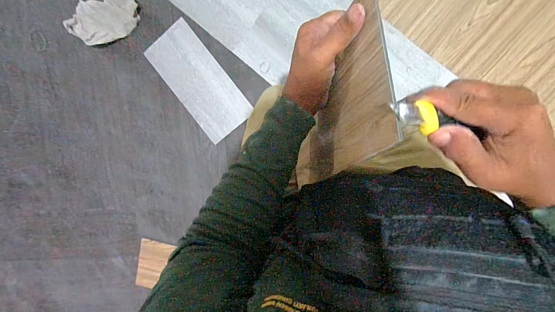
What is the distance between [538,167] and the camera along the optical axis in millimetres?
212

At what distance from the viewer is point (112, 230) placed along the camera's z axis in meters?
0.816

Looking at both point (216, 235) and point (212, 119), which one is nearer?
point (216, 235)

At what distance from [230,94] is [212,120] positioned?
3.45 inches

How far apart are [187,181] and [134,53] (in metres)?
0.390

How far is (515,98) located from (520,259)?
0.130 m

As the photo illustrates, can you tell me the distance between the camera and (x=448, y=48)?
66.9 centimetres

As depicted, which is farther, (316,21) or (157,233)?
(157,233)

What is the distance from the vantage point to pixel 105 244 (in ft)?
2.692

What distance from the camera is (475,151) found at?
0.212m

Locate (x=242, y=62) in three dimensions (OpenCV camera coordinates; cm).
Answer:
(-9.5, -25.4, 74.1)

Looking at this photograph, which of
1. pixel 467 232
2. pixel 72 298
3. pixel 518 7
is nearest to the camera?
pixel 467 232

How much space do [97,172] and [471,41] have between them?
108.1cm

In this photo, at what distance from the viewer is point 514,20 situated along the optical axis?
25.11 inches

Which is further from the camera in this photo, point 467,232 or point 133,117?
point 133,117

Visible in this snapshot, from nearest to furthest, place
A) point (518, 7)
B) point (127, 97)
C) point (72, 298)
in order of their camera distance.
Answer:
point (518, 7), point (127, 97), point (72, 298)

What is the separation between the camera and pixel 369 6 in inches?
9.55

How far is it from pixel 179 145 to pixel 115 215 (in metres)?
0.293

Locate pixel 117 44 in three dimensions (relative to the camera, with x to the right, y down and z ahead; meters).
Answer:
(-0.447, -0.313, 0.766)

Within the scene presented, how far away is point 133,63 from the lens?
774 mm

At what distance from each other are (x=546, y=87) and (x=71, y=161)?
1.296 metres

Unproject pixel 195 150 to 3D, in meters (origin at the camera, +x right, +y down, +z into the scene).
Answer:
(-0.237, -0.017, 0.787)

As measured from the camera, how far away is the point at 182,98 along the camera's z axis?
770 mm
